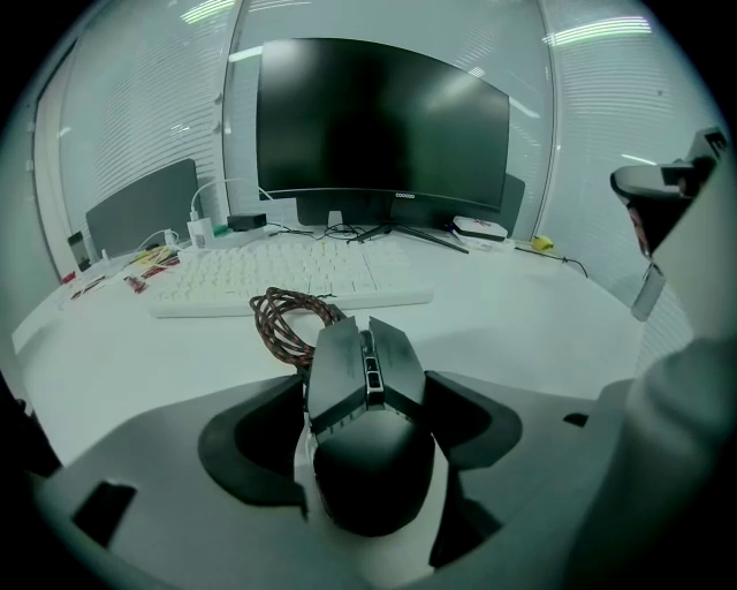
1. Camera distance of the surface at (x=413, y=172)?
~32.5 centimeters
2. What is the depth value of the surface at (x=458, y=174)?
~34.0 centimeters
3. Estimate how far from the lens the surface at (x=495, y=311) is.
~20.1 centimeters
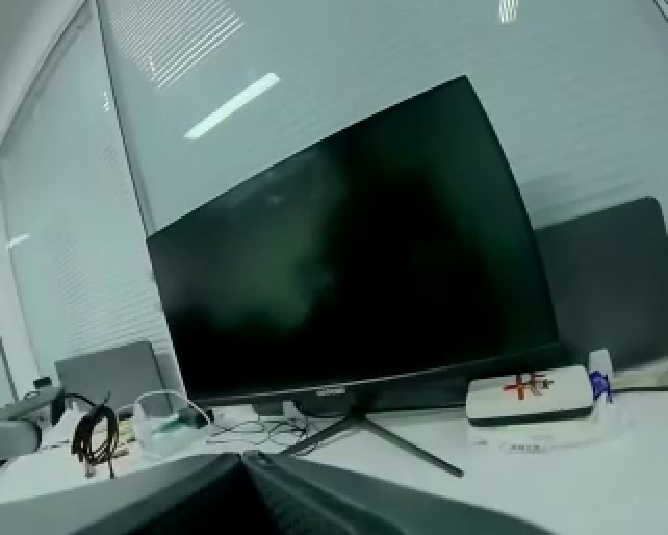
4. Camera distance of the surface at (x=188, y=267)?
~52.9 centimeters
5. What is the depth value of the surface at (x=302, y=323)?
~46.5 centimeters
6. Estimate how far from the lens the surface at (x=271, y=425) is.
~59.6 centimeters
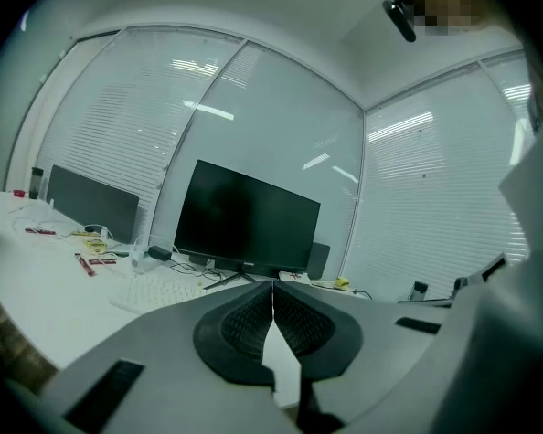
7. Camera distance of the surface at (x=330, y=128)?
~90.2 centimeters
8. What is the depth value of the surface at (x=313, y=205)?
~68.6 centimeters
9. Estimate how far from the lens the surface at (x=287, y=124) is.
~77.5 centimeters
